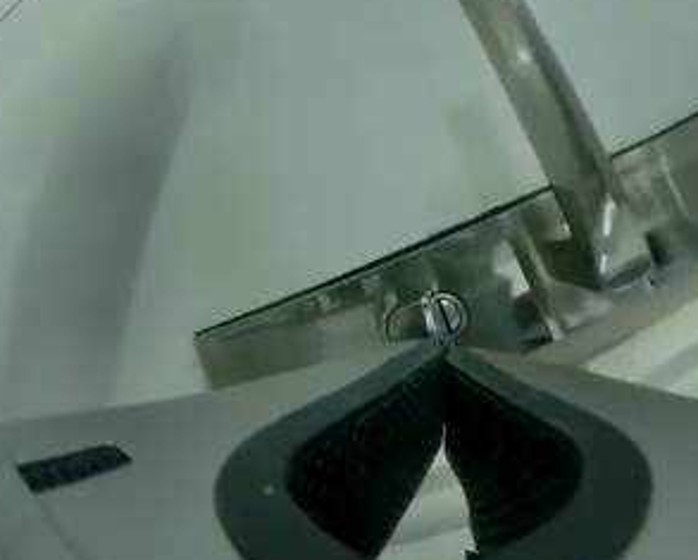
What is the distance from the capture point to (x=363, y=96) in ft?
0.603

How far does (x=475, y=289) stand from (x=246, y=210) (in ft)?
0.435

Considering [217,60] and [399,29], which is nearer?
[399,29]

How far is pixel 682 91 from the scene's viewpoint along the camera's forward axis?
12.5 cm

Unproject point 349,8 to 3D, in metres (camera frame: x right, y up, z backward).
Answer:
(-0.009, 0.163, -0.183)

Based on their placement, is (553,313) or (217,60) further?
(217,60)

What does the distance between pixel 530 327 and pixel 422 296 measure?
0.175ft

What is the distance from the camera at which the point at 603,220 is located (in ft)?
0.314

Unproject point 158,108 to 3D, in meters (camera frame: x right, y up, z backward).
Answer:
(-0.137, 0.107, -0.228)

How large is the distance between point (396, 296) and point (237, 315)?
0.093 metres

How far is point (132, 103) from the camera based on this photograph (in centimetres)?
23.6

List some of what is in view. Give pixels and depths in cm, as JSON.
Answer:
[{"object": "handle", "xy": [534, 103], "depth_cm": 9.9}, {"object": "plate", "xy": [651, 194], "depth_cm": 13.6}, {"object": "small key", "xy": [432, 315], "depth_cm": 17.4}]

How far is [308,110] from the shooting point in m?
0.194

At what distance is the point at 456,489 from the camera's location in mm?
153

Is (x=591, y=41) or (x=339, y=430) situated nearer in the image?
(x=339, y=430)

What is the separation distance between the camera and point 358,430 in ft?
0.253

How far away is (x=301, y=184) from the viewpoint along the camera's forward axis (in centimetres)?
19.8

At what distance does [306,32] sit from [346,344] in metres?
0.183
